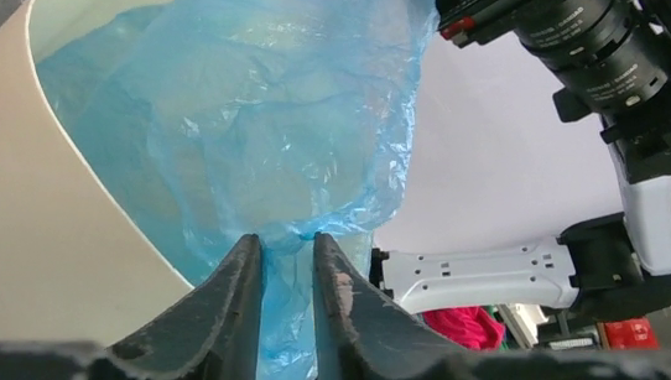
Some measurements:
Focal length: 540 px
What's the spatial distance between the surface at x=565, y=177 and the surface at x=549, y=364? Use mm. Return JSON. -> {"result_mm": 859}
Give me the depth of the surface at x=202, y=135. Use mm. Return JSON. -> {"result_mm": 197}
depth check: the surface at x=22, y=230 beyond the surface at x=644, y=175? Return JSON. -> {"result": false}
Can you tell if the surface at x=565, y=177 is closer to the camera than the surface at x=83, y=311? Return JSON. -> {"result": false}
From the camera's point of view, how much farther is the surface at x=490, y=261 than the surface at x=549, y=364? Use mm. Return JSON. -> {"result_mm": 545}
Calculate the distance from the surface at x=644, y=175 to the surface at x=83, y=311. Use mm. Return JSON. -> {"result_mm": 368}
